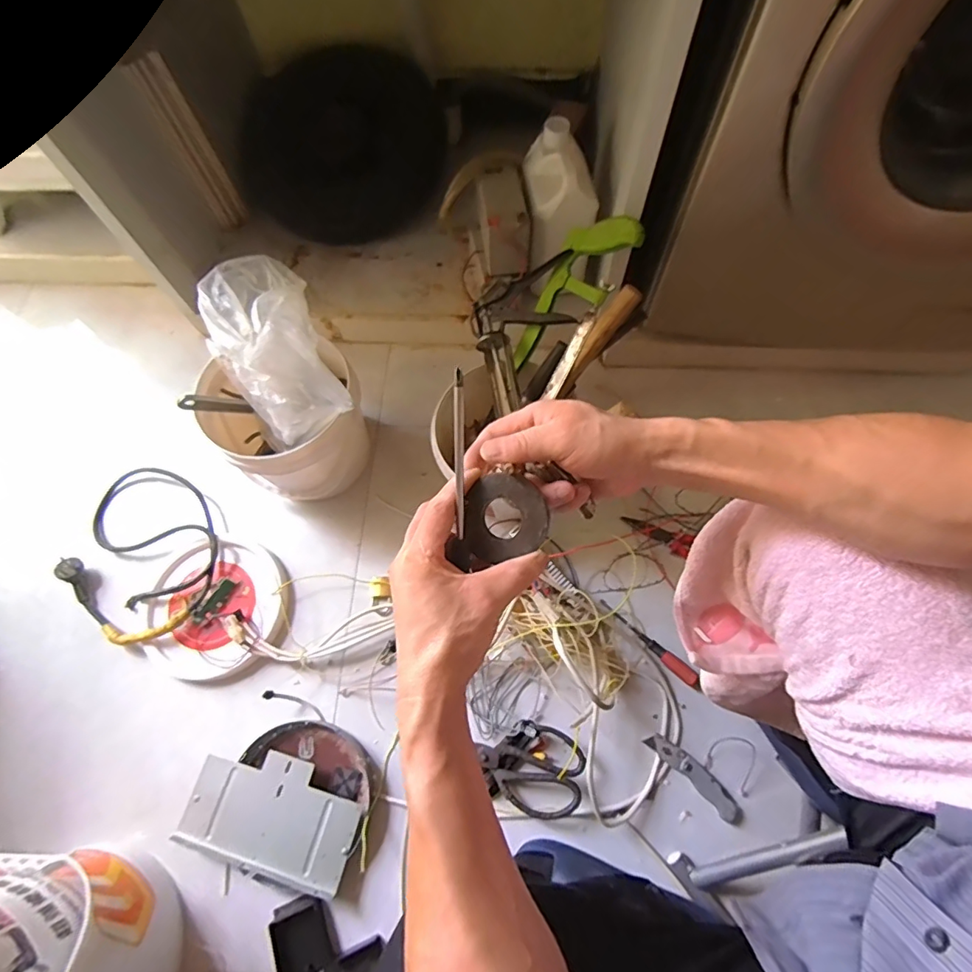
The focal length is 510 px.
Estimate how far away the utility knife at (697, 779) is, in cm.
73.2
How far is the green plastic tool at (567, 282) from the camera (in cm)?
74.4
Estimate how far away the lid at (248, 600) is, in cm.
81.8
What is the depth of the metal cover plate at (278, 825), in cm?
71.1
